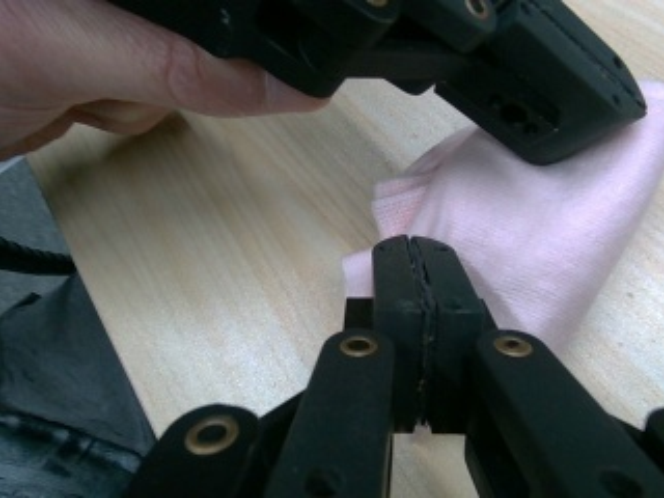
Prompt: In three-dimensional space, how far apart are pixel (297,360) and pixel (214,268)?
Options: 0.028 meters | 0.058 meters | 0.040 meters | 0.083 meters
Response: 0.040 meters

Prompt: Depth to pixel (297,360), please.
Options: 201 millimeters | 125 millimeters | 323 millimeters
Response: 125 millimeters

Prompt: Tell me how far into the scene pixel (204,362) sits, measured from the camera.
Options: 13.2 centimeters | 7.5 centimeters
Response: 13.2 centimeters

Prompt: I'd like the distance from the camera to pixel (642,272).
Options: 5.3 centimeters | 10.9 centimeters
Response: 10.9 centimeters

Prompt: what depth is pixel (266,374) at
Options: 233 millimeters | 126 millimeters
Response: 126 millimeters

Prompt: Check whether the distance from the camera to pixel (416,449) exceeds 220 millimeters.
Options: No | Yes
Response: No

